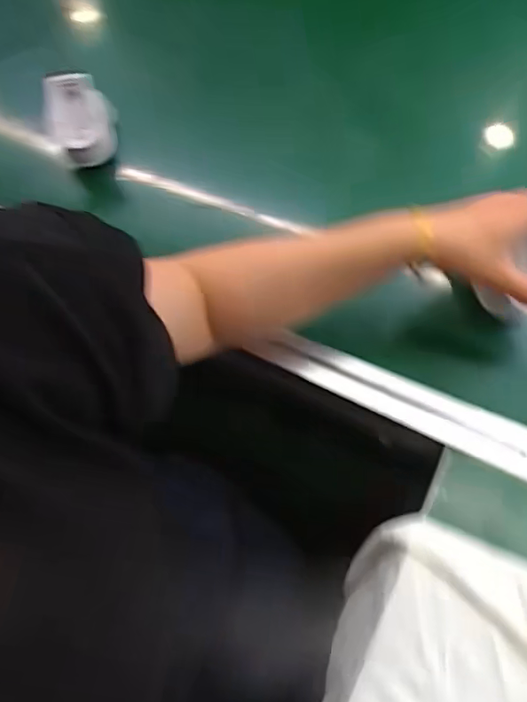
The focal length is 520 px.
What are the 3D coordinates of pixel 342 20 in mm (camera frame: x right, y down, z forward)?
(156, -656, 1035)

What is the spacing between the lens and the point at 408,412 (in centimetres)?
47.3

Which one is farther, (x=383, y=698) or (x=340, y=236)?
(x=340, y=236)

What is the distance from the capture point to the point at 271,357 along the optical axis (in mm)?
514

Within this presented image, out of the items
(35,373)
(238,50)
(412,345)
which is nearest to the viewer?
(35,373)

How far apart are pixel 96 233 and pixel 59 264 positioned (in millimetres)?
48

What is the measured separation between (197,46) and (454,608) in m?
1.458

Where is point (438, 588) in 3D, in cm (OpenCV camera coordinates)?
(13.4, 18.1, 39.9)

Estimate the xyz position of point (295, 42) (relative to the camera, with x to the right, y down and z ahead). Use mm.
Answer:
(73, -696, 1174)

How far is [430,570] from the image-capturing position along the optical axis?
404 mm

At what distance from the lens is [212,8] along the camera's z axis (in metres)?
1.240

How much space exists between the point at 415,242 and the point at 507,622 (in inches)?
12.05

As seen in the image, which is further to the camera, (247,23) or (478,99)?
(247,23)

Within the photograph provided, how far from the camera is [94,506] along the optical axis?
0.301 metres

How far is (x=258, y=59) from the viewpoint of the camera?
1.256 metres

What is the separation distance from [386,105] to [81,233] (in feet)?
3.353

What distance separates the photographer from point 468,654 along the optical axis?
1.248 ft

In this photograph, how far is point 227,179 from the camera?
1676 millimetres

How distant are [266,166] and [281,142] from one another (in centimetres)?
10.3

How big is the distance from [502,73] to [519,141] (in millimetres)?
203

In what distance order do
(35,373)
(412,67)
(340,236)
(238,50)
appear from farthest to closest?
1. (238,50)
2. (412,67)
3. (340,236)
4. (35,373)

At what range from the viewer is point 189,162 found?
1.831 metres

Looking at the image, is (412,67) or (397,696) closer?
(397,696)
